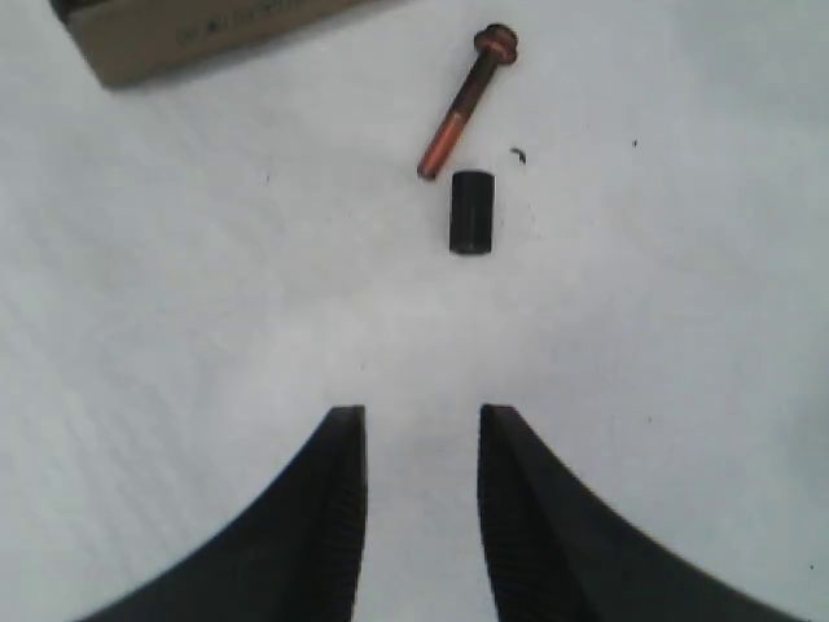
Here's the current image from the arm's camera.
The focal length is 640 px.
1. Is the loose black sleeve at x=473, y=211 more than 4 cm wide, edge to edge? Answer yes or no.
No.
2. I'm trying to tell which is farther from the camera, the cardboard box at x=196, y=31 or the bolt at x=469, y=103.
the bolt
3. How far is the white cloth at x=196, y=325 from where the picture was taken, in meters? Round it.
About 0.24 m from the camera.
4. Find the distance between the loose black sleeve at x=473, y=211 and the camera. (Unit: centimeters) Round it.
Estimated at 25 cm.
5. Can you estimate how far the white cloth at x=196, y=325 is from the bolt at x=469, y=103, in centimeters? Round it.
Approximately 14 cm.
